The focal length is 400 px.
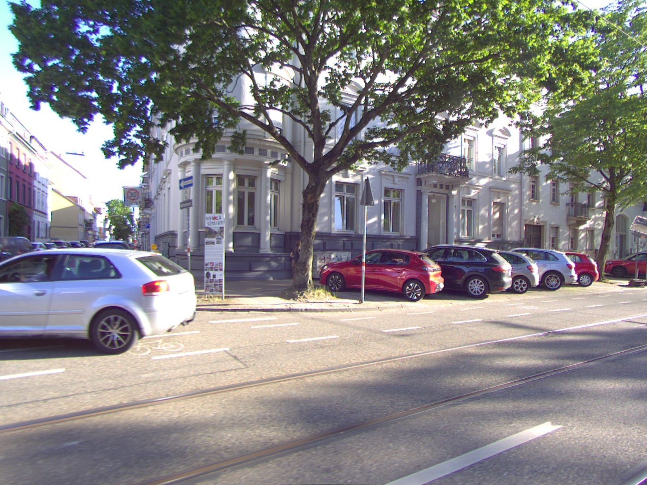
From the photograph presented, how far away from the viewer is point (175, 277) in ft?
19.3

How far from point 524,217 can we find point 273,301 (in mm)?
21482

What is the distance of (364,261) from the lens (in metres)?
12.4

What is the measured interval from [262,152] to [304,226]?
5.60 meters

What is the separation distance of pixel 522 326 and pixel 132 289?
674cm

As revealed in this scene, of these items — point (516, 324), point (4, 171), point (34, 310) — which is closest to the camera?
point (34, 310)

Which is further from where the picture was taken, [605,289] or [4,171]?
[4,171]

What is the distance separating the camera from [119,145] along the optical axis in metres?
11.3

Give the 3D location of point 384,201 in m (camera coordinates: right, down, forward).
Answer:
(3.46, -2.22, 22.43)

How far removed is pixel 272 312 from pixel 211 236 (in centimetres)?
294

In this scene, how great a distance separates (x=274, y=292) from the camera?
36.5ft

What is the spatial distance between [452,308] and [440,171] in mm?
11366

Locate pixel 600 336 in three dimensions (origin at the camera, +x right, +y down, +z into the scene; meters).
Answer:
(4.82, 1.56, 6.83)

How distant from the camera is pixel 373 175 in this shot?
18822 millimetres

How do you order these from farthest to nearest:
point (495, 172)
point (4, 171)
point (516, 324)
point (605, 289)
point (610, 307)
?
point (4, 171)
point (495, 172)
point (605, 289)
point (610, 307)
point (516, 324)

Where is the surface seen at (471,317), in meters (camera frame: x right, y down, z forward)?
(3.25, 1.57, 8.67)

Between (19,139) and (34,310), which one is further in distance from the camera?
(19,139)

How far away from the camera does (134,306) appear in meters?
5.57

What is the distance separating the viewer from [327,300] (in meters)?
10.0

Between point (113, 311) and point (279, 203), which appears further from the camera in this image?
point (279, 203)

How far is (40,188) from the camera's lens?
49.8 meters

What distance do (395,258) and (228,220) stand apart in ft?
22.6

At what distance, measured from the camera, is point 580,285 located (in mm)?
16924
